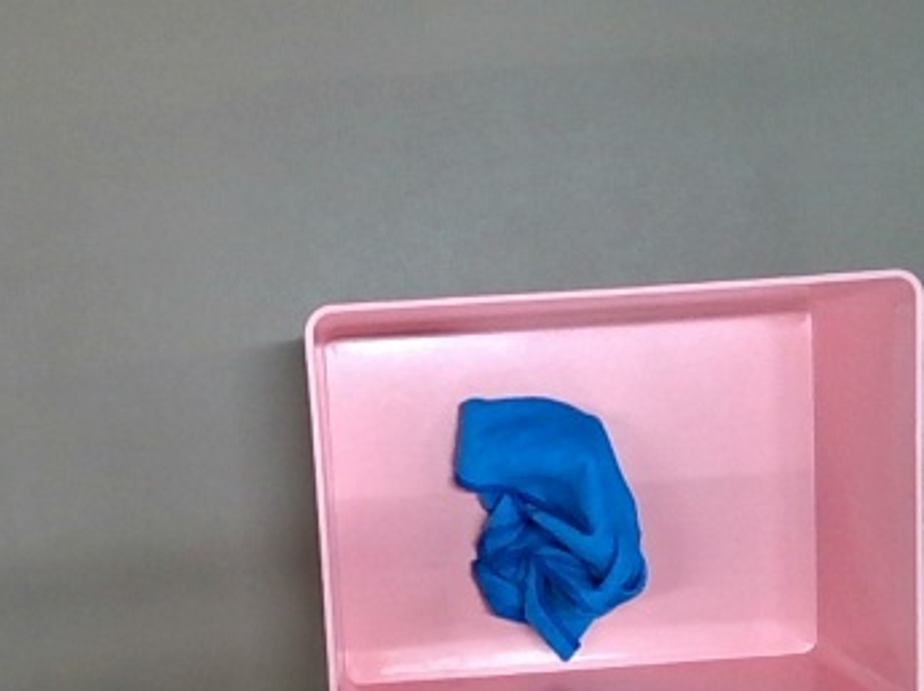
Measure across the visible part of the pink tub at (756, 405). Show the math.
Actual size ≈ 32.4 cm
Edge pixels: (323, 533), (919, 495)
Size in the image = sqrt((919 - 323)^2 + (533 - 495)^2) = 597 px
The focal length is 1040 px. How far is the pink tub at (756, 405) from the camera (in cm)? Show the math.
Depth = focal length * actual size / size in the image = 1040 * 32.4 / 597 = 56.4 cm
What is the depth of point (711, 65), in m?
0.591
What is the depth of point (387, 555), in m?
0.622
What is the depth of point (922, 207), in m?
0.600
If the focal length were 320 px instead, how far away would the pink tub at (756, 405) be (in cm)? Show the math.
Depth = focal length * actual size / size in the image = 320 * 32.4 / 597 = 17.4 cm
